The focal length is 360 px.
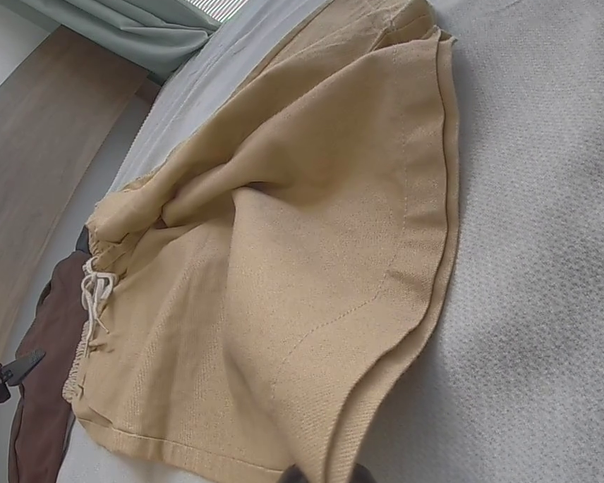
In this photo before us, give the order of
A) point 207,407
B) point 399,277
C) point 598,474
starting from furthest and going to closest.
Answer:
1. point 207,407
2. point 399,277
3. point 598,474

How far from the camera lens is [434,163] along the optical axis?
0.131m

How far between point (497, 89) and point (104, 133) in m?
1.280

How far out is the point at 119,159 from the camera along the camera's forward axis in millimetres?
1154

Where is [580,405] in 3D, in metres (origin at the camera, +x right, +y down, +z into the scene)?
(0.067, 0.038, 0.068)

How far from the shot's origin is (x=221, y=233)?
0.233m

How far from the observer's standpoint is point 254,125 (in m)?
0.213

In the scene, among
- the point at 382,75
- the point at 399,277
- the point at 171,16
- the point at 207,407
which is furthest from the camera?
the point at 171,16

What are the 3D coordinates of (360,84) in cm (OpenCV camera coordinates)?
(2.5, -6.9, 15.4)

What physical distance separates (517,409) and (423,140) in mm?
100

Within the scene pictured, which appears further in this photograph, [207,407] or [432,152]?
[207,407]

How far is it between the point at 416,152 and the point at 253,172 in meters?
0.096

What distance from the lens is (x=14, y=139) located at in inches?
36.25

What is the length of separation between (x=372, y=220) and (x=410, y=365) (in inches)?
2.38

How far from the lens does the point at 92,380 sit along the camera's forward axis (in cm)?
33.1

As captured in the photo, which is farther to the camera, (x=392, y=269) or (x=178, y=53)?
(x=178, y=53)

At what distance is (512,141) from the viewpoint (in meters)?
0.117

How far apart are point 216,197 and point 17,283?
908mm

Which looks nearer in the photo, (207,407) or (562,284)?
(562,284)

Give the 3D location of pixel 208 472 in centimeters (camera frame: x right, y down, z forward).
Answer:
(-4.7, 11.1, 15.6)

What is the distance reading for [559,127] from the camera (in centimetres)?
10.4

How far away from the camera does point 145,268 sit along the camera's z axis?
1.132ft

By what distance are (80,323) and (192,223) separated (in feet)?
0.933
